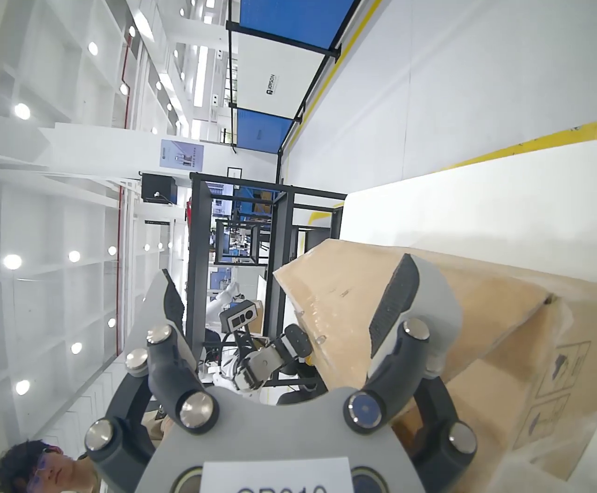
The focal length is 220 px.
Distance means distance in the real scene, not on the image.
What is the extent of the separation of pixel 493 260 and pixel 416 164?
3.582ft

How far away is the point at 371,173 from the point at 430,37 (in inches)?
31.75

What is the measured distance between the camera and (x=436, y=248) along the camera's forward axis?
0.36m

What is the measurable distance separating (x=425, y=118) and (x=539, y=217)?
46.81 inches

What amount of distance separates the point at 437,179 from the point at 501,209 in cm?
11.7

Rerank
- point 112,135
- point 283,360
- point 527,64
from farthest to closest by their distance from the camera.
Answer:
point 112,135, point 527,64, point 283,360

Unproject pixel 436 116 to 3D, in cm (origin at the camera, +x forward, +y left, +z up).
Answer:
(109.6, -71.5, 60.6)

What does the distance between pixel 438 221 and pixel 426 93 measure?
1195 millimetres

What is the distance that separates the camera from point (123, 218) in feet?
13.85

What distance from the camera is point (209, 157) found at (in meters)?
3.10

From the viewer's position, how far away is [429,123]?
1.14 m

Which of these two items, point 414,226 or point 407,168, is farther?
point 407,168

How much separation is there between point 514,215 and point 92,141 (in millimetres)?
3820

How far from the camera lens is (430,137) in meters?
1.12

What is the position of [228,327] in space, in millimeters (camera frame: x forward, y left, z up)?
(397, 116, -160)

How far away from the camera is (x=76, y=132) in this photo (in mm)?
2576

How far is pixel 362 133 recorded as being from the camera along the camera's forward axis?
5.734 feet

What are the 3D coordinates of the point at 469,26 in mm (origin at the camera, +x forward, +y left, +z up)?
(913, -795, 947)

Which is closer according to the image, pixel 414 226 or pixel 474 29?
pixel 414 226

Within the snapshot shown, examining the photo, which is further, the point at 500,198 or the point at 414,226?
the point at 414,226

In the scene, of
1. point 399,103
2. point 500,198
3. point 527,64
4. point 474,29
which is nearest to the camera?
point 500,198

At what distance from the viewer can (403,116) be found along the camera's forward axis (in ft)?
4.34

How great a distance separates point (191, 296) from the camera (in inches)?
29.79
